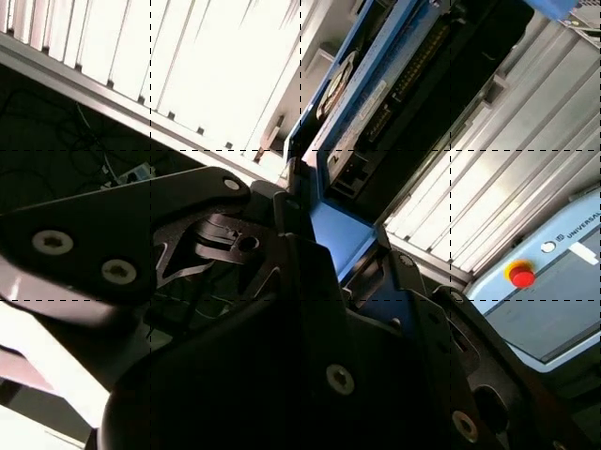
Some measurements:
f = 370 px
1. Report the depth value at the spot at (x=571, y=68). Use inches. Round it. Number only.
16
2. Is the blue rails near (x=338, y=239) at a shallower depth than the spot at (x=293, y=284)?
nope
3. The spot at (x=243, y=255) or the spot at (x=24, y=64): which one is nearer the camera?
spot at (x=243, y=255)
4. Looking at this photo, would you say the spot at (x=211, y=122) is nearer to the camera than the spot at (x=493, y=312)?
yep
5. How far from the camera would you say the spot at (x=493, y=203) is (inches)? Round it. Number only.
19
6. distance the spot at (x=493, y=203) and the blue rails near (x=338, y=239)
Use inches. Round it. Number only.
17
